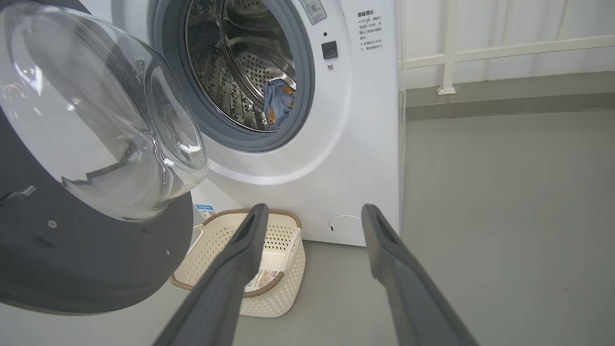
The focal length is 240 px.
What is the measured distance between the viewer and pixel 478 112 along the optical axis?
97.1 centimetres

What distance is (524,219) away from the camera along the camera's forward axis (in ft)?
1.73

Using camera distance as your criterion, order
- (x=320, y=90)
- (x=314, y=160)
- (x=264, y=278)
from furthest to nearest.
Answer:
1. (x=264, y=278)
2. (x=314, y=160)
3. (x=320, y=90)

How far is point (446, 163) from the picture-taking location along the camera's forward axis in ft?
2.54

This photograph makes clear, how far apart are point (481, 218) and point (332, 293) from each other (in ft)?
1.32

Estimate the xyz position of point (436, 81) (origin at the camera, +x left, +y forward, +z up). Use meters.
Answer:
(-0.580, 1.039, 0.408)

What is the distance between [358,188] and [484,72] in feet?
3.29

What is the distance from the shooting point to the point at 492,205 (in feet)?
1.92

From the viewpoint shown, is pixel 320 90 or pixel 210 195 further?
pixel 210 195

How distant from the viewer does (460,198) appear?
629mm

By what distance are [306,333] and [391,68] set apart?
468 millimetres

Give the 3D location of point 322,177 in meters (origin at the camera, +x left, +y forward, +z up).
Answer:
(-0.032, 0.455, -0.008)

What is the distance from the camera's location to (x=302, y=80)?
1.208 ft

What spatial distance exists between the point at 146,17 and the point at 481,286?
768 millimetres

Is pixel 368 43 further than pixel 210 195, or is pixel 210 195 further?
pixel 210 195

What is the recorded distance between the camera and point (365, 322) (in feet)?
1.41

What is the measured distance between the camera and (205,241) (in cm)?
58.8

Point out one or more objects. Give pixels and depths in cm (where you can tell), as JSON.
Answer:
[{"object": "door", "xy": [138, 128]}, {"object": "drum", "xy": [249, 67], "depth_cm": 70.4}]
